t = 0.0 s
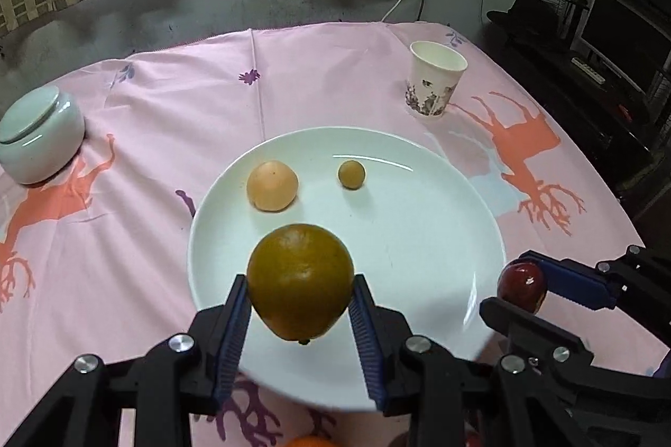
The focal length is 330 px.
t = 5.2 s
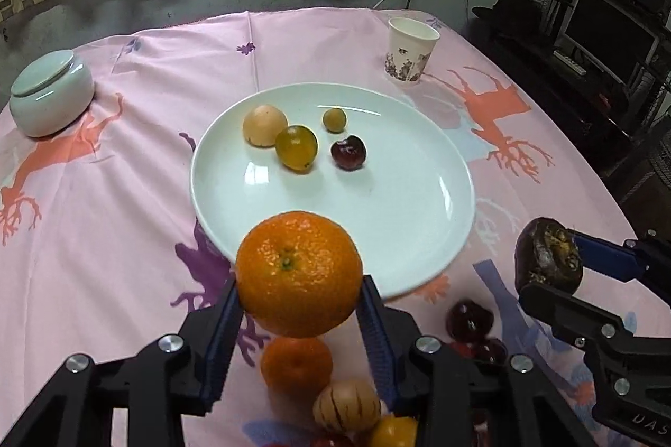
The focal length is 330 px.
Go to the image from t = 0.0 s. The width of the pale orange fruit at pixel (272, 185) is 5cm.
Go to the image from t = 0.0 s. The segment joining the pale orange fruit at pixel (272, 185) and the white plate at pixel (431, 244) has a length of 15cm.
